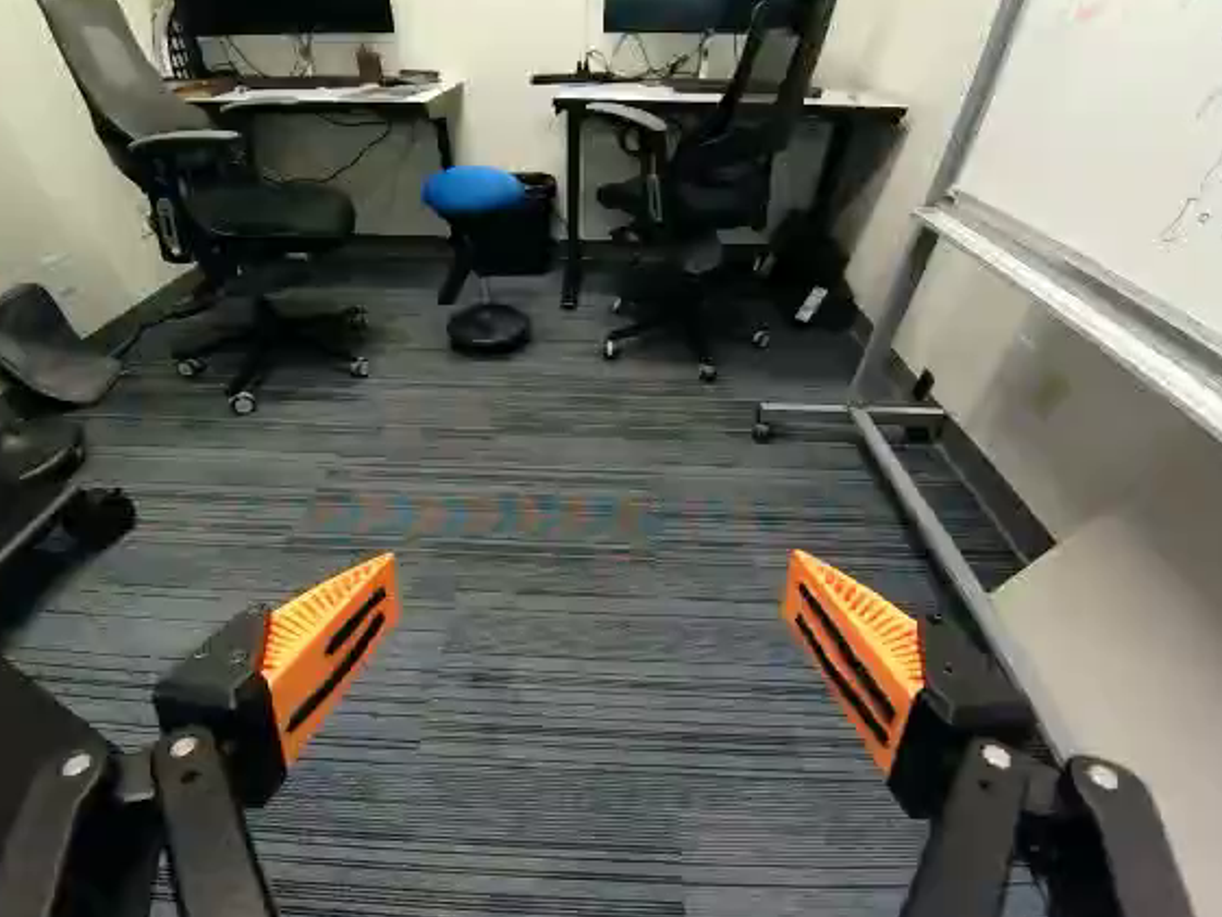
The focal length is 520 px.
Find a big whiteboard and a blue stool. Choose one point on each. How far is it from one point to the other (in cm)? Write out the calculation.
Big whiteboard: pixel (1114, 149), depth ≈ 75.8 cm
Blue stool: pixel (475, 197), depth ≈ 159.8 cm
Offset across the image ≈ 117.7 cm
Depth offset = 159.8 - 75.8 = 84.0 cm
Straight-line distance = √(offset across the image² + depth offset²) = √(117.7² + 84.0²) = 144.6 cm
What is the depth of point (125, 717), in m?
0.964
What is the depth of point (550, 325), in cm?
220.3
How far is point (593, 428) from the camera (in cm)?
166.9
